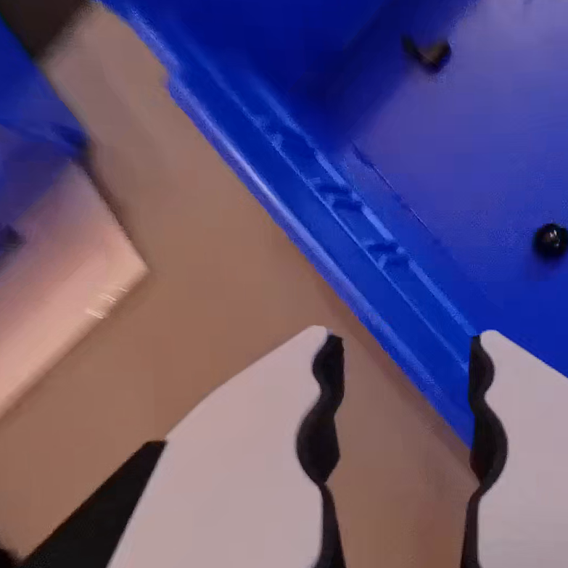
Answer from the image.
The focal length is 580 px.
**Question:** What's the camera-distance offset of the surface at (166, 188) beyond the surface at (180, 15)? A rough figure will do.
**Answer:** 10 cm

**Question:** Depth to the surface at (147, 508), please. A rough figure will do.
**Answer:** 8 cm

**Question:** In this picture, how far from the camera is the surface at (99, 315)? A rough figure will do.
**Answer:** 31 cm

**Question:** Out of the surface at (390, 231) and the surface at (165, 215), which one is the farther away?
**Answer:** the surface at (165, 215)

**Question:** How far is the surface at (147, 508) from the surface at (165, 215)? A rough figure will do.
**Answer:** 22 cm

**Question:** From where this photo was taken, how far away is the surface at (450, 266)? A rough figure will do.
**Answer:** 23 cm

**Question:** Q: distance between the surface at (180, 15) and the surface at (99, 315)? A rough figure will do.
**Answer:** 16 cm

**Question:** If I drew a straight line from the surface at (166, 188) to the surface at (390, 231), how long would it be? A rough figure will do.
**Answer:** 12 cm

